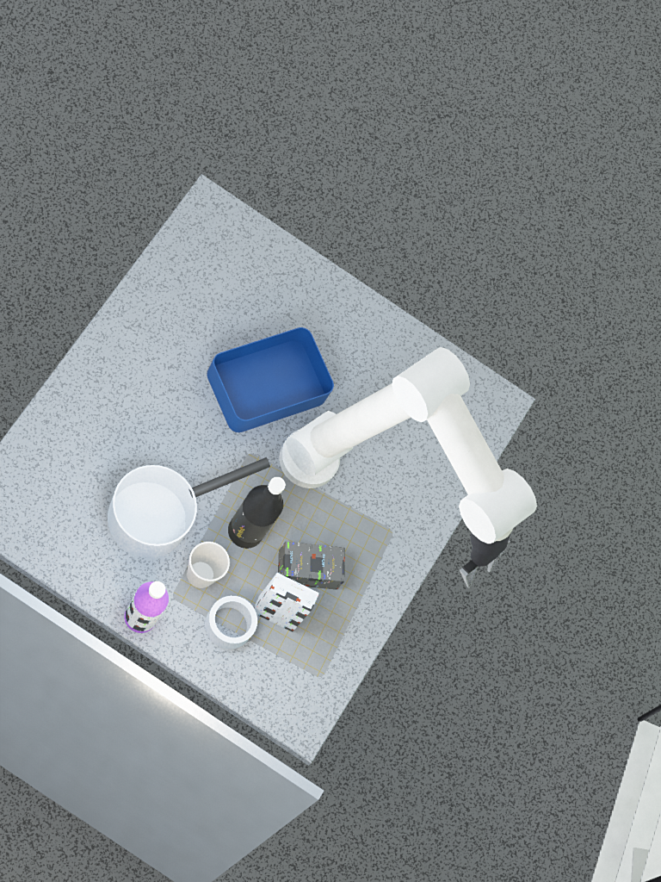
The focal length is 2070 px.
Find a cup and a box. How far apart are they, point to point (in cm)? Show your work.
Cup: at (206, 564), depth: about 423.0 cm
Box: at (285, 602), depth: about 409.6 cm
Offset across the image: about 17.7 cm
Depth offset = 423.0 - 409.6 = 13.4 cm
Straight-line distance = sqrt(offset across the image^2 + depth offset^2) = sqrt(17.7^2 + 13.4^2) = 22.2 cm
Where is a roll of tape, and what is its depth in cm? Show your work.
Position in the image: (244, 610)
Edge pixels: (212, 641), (249, 603)
Span in pixels = sqrt((249 - 212)^2 + (641 - 603)^2) = 53 px
True span: about 10.7 cm
Distance from the camera = focal length * true span / span in pixels = 2070 * 10.7 / 53 = 417.9 cm
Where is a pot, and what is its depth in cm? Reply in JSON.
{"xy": [161, 507], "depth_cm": 424.9}
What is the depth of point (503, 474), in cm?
374.8
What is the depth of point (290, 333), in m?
4.402
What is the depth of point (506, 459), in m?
5.451
